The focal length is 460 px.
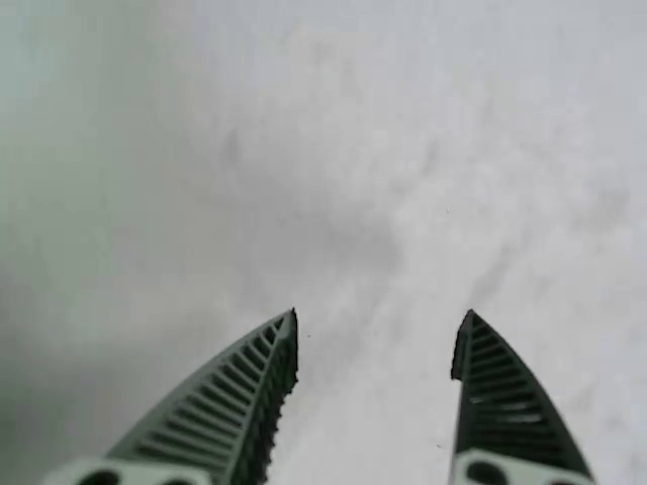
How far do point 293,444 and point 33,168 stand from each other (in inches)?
5.11

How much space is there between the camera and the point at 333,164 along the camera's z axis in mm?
153

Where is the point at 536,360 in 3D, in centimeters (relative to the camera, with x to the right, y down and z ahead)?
(6.9, 3.8, 15.0)

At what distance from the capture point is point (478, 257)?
0.151 meters

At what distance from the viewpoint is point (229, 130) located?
0.506 ft

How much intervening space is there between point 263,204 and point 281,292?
0.100ft

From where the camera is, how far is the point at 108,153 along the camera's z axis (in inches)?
6.17

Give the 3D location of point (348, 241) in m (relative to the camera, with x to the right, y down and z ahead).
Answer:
(0.008, -0.001, 0.153)

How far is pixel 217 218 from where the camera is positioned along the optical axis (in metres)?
0.155

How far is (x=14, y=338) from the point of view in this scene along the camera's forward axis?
0.522 feet

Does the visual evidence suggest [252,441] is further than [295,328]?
No

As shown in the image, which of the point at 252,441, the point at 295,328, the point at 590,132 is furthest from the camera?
the point at 590,132

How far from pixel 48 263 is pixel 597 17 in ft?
0.659

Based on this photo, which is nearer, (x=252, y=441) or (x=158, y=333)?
(x=252, y=441)

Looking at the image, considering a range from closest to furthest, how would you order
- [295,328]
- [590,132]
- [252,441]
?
[252,441]
[295,328]
[590,132]

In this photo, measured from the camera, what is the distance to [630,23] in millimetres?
147

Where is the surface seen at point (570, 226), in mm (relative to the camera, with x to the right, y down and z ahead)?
(80, -6, 149)

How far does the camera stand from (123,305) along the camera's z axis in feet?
0.515

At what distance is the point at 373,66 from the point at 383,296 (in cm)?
7.6

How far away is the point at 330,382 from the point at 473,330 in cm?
5.9

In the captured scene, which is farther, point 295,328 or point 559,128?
point 559,128

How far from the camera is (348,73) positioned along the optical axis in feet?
0.498

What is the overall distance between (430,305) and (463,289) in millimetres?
12
